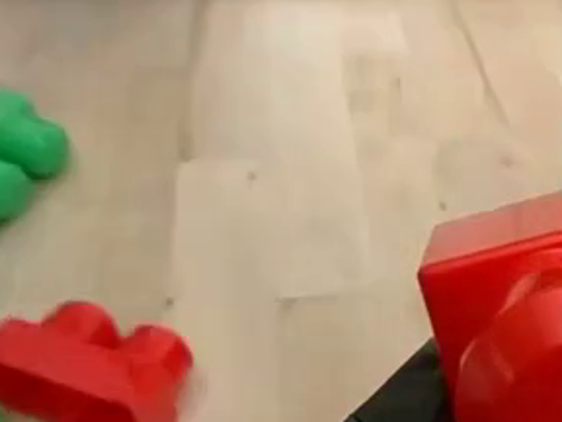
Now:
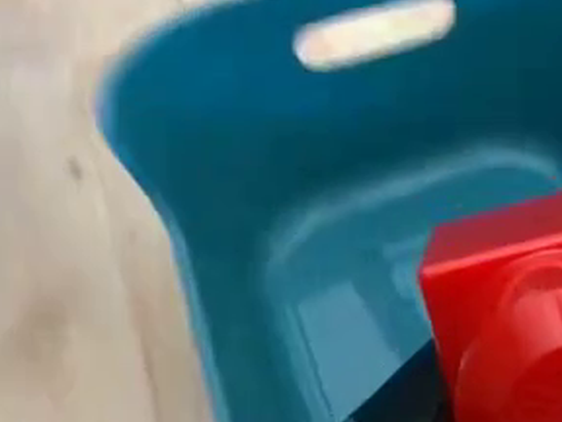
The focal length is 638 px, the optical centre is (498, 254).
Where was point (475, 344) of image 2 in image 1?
on the gripper
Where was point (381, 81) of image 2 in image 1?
out of view
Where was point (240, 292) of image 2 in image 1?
out of view
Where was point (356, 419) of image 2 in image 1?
on the gripper
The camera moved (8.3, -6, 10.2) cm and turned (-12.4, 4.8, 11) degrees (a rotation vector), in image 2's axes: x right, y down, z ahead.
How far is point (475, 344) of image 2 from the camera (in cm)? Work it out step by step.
In image 1: it moves with the camera, so can't triangulate
Depth by eye: about 7.7 cm
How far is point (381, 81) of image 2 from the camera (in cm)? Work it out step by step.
In image 1: out of view, so can't triangulate
Depth by eye: about 19.6 cm
